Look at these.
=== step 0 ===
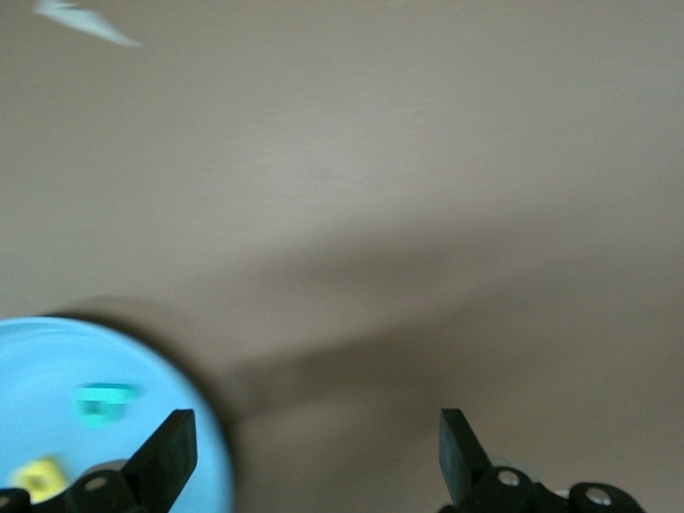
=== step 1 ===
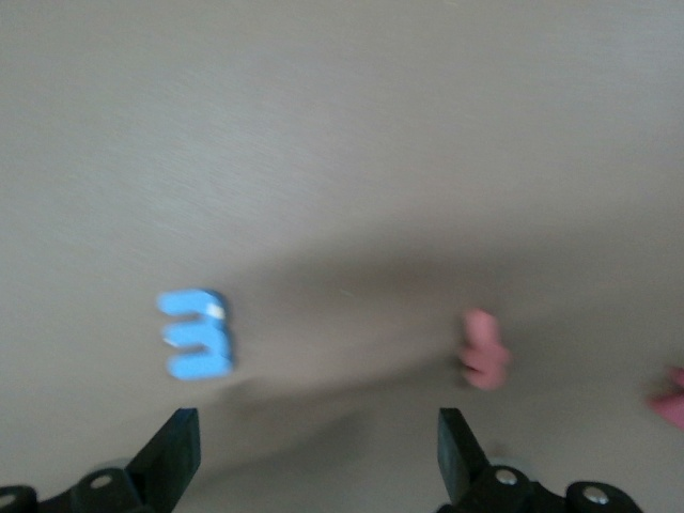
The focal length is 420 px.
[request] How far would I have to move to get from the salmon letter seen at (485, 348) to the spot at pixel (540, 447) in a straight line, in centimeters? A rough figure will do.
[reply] Around 6 centimeters
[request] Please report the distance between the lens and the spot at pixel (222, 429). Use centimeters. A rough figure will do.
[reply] Around 18 centimeters
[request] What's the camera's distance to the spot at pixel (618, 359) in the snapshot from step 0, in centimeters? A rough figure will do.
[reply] Around 24 centimeters
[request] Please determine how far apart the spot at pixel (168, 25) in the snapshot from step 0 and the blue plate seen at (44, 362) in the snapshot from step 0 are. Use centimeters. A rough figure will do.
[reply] Around 21 centimeters
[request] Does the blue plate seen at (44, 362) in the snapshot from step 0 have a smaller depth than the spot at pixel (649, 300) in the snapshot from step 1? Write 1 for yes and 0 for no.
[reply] 0
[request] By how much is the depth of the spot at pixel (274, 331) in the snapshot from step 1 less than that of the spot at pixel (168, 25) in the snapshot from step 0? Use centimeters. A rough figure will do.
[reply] 4 centimeters
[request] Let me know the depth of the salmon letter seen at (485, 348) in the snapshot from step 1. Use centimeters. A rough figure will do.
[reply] Around 18 centimeters
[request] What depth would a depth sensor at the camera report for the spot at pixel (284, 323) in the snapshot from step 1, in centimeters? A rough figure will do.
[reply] Around 18 centimeters
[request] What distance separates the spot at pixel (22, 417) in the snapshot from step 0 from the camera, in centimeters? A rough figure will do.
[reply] Around 25 centimeters
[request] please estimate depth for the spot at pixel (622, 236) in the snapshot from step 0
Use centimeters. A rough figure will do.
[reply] Around 24 centimeters
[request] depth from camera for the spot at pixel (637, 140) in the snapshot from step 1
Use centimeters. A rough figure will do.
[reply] Around 18 centimeters
